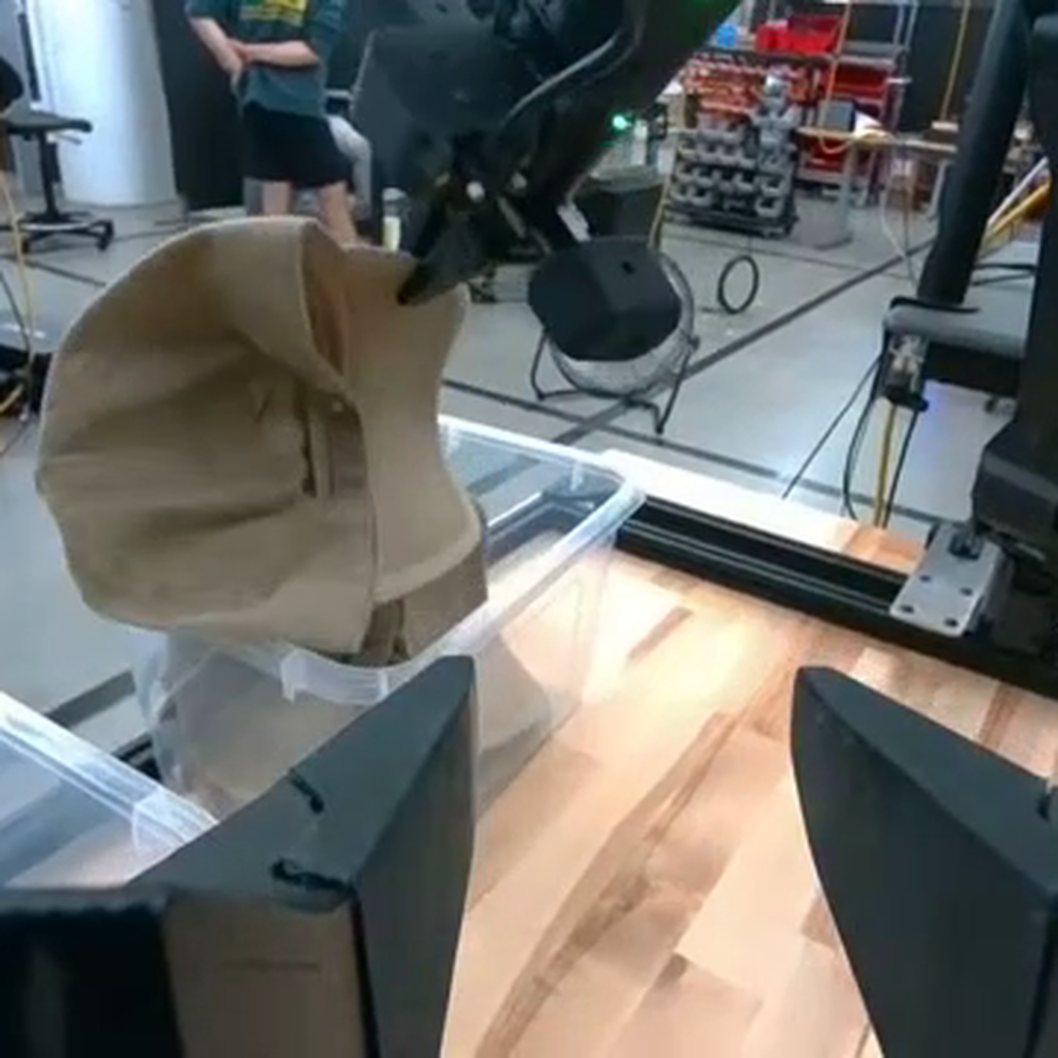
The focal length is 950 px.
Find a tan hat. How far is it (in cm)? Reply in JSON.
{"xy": [268, 518], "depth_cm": 43.0}
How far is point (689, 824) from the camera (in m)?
0.516
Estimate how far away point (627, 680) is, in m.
0.627
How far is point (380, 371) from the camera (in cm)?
43.7
